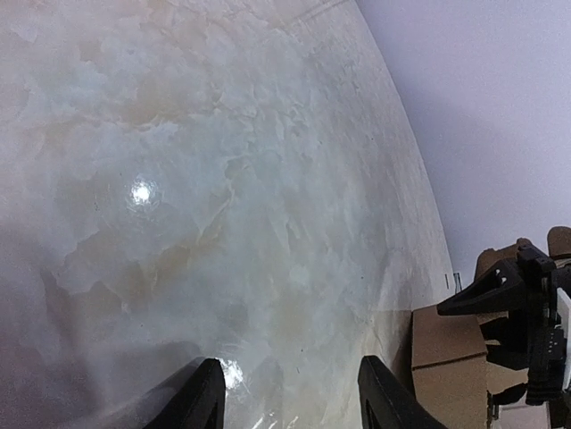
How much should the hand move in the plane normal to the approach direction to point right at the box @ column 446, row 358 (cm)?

right by 12.5 and down by 10.6

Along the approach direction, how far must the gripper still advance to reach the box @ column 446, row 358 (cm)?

7.5

